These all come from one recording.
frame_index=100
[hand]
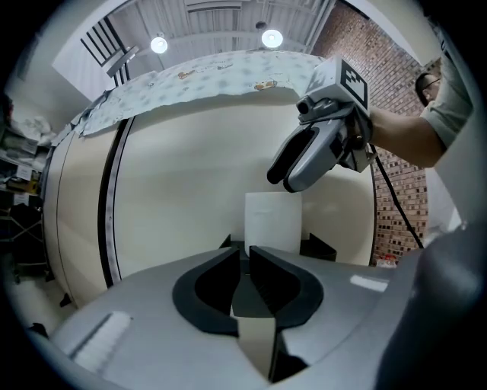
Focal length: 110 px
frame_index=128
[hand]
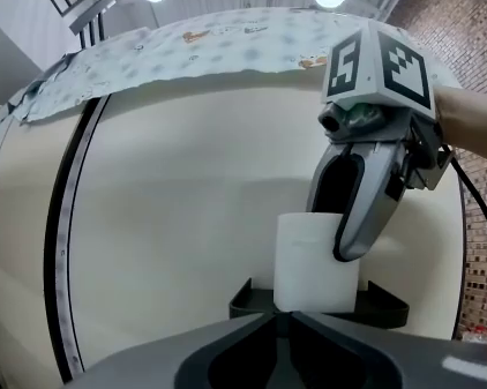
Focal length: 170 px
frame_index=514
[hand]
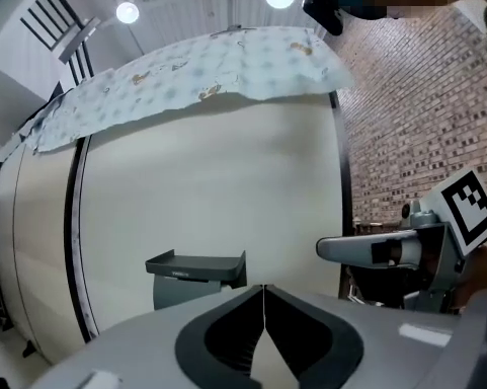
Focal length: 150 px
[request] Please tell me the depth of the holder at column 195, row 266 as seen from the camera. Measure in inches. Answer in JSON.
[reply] {"value_in": 9.3}
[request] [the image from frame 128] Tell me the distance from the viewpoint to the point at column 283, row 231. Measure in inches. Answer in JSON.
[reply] {"value_in": 6.4}
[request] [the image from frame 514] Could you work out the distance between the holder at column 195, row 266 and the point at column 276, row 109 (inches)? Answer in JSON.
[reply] {"value_in": 15.7}
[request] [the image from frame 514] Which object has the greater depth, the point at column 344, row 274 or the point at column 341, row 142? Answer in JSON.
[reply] {"value": "point at column 341, row 142"}
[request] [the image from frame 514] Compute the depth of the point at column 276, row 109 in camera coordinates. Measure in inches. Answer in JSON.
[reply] {"value_in": 14.3}
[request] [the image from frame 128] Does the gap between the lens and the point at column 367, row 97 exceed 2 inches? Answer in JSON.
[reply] {"value": true}
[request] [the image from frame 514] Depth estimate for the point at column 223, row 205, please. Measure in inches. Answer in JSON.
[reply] {"value_in": 13.6}
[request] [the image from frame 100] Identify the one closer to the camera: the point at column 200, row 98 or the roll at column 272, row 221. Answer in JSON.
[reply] {"value": "roll at column 272, row 221"}
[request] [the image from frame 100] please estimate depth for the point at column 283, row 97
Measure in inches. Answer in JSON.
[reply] {"value_in": 10.8}
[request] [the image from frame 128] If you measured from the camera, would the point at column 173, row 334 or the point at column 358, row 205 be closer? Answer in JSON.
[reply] {"value": "point at column 358, row 205"}
